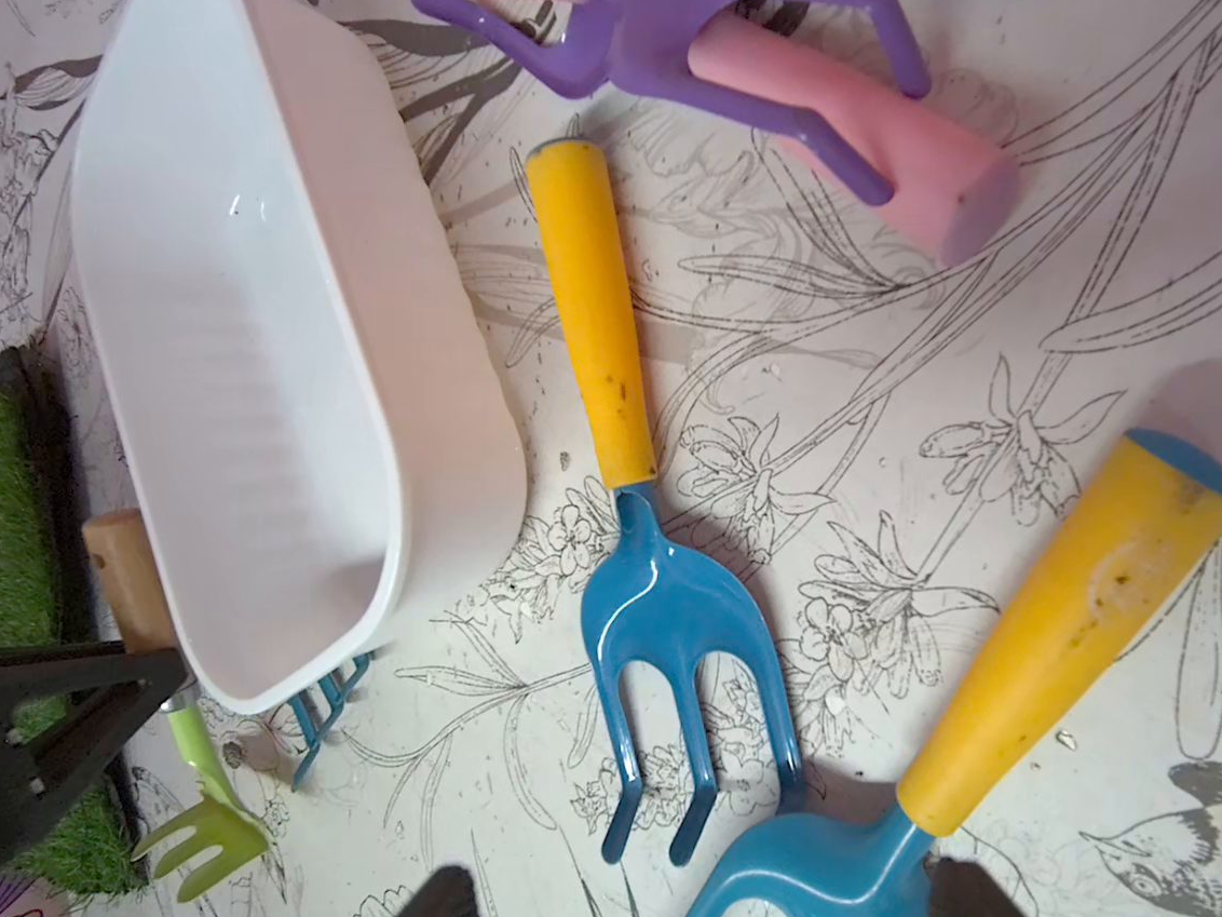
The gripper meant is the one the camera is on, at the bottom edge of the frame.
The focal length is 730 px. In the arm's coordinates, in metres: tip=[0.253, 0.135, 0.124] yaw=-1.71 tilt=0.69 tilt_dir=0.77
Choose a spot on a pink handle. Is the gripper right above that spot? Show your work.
Pink handle: at (949, 206)
Spot straight below the gripper: (950, 675)
Error right in the image: about 0.005 m
Error up in the image: about 0.105 m
Image right, in the arm's axes = (cos(yaw), sin(yaw)) = (cos(-1.71), sin(-1.71)) = (-0.139, -0.990)
Image up, in the arm's axes = (-sin(yaw), cos(yaw)) = (0.990, -0.139)
Move = error right * image right + error up * image up = 0.005 * (-0.139, -0.990) + 0.105 * (0.990, -0.139) = (0.103, -0.020) m
Target = tip + move = (0.253, 0.135) + (0.103, -0.020) = (0.356, 0.115) m
Distance to move = sqrt(0.103^2 + (-0.020)^2) = 0.105 m
Lined up (within 0.02 m)? 0.105 >= 0.02, so no
